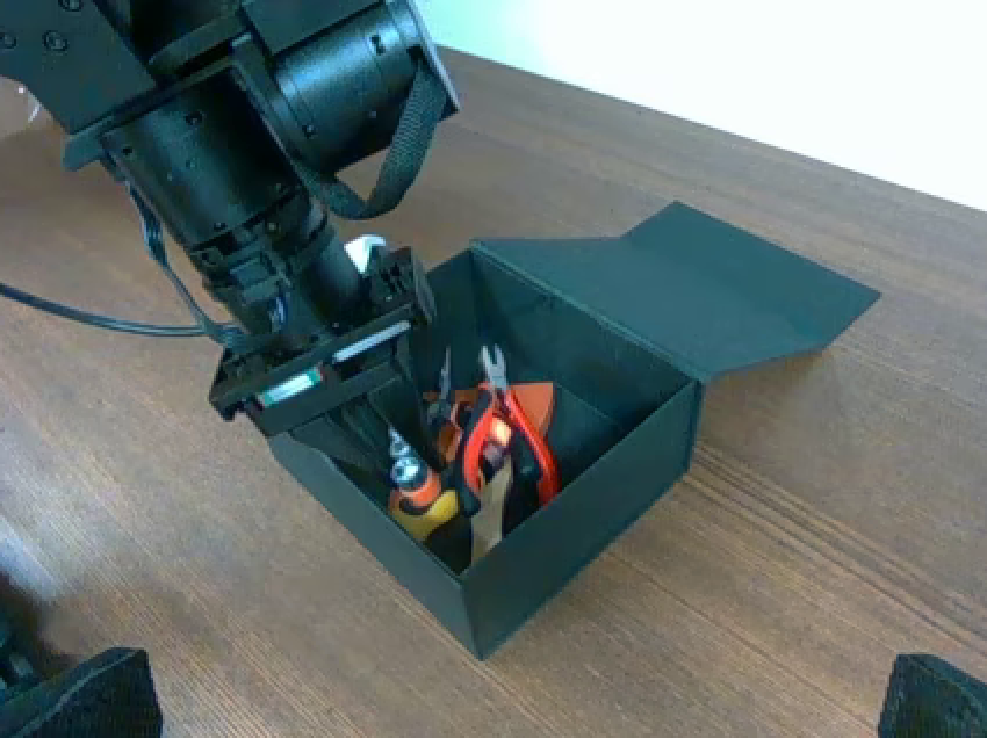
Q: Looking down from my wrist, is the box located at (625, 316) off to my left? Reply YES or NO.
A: NO.
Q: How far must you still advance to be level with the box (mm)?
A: 381
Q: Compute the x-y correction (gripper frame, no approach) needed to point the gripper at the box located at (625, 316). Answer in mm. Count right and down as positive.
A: 64, 68
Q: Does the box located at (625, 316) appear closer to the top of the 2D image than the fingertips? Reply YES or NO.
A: YES.
